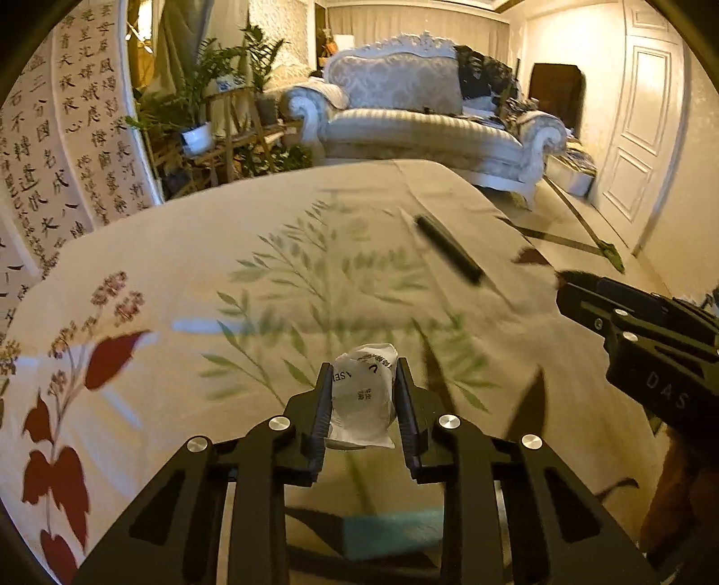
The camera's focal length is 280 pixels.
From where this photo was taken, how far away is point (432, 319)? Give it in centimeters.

approximately 18 cm

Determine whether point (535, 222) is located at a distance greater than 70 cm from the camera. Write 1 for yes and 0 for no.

1

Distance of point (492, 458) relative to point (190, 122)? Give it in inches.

approximately 61 in

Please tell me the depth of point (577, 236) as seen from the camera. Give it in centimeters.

approximately 147 cm

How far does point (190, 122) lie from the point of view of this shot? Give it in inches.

approximately 37 in

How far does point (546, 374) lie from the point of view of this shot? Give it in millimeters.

approximately 147 mm

